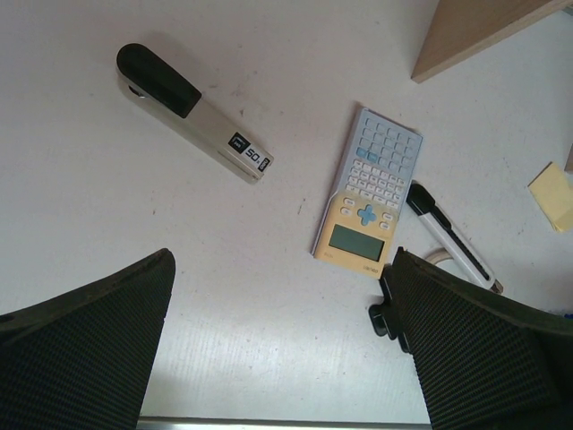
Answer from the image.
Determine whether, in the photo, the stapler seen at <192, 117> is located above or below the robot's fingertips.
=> In the photo, the stapler seen at <192, 117> is above the robot's fingertips.
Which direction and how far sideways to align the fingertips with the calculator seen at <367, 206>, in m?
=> 0.084 m to the right to line up with the calculator seen at <367, 206>.
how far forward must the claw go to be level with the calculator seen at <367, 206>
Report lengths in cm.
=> It's 15.3 cm.
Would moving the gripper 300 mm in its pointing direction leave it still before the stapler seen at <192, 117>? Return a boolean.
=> False
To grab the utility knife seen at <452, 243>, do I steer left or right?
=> My answer: right.
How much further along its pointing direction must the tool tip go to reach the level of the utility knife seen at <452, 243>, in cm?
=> That'd be 14.0 cm.
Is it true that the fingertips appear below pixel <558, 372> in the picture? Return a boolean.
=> False.
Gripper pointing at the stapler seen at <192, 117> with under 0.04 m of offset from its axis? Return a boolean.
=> False
